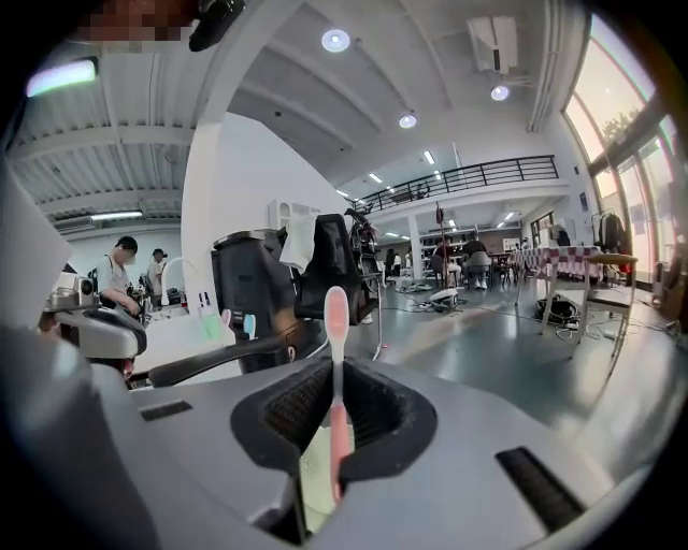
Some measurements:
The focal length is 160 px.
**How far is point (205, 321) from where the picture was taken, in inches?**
20.5 in

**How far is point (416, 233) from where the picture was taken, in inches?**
193.6 in

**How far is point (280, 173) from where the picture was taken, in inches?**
96.2 in

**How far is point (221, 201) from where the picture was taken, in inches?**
69.1 in

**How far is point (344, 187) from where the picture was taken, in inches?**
251.5 in

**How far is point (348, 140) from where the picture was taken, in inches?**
186.2 in

